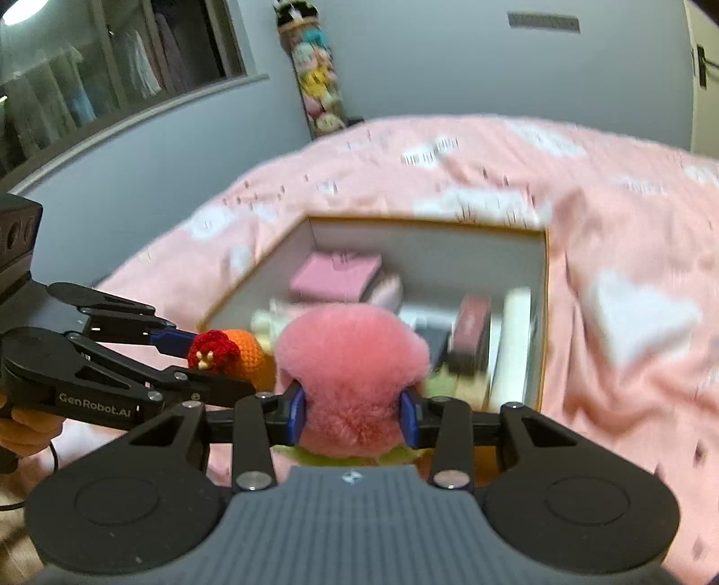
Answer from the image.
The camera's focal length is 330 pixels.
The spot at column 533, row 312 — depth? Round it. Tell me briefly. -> The depth is 12 in.
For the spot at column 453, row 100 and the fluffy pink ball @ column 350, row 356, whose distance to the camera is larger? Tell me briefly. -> The spot at column 453, row 100 is more distant.
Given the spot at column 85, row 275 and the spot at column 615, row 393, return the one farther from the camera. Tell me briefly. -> The spot at column 85, row 275 lies farther out.
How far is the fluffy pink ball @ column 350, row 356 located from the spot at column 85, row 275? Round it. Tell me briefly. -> Approximately 58 in.
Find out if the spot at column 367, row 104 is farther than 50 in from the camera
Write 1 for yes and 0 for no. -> 1
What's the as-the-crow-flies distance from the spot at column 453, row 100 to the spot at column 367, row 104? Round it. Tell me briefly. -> 24 in or so.
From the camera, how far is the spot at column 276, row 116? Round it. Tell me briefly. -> 74 in or so.
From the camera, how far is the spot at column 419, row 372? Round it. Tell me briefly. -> Close to 5 in.
